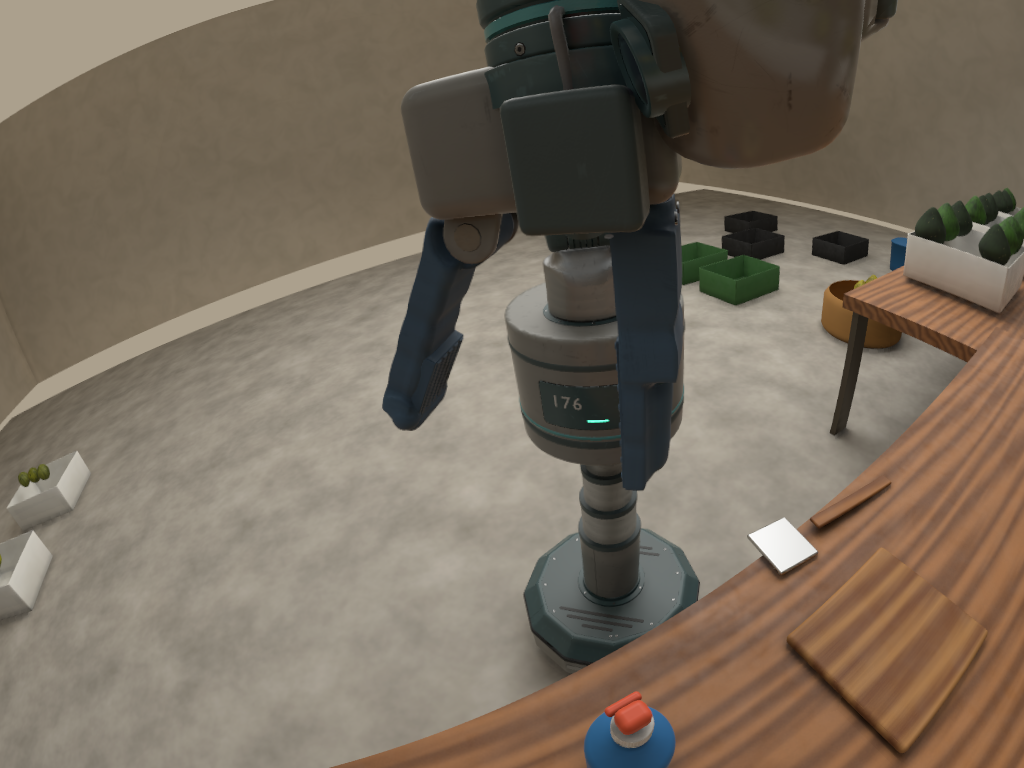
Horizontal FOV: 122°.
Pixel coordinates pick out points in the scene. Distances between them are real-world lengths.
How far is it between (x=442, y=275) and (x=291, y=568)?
2010 mm

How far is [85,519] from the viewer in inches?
86.11

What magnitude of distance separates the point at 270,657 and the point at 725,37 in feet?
6.294

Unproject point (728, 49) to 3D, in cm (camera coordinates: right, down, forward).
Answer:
(4.4, -6.7, 7.4)

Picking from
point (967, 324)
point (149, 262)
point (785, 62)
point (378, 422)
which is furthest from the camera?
point (149, 262)

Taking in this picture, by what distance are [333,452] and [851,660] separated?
2467mm

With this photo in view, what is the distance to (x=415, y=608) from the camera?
1.551m

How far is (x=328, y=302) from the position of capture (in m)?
5.001

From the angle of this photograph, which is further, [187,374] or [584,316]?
[187,374]

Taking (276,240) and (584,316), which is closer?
(584,316)

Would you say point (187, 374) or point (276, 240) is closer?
point (187, 374)

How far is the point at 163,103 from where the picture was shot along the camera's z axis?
496.9 cm

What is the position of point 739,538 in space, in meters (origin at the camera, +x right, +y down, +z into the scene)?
(0.829, 0.563, 1.562)

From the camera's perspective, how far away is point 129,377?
438.0cm

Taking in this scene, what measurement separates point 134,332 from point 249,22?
5.179 metres

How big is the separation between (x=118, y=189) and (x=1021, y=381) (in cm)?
910.3

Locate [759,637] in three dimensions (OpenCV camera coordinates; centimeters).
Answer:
(35.6, 36.5, 56.5)

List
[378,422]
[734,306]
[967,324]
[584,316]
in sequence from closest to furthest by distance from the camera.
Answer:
[584,316], [967,324], [378,422], [734,306]

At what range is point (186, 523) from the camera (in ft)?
6.850

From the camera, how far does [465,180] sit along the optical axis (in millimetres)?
137

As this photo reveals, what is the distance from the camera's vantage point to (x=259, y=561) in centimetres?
182.1

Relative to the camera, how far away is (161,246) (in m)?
5.852

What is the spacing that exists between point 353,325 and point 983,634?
174.38 inches
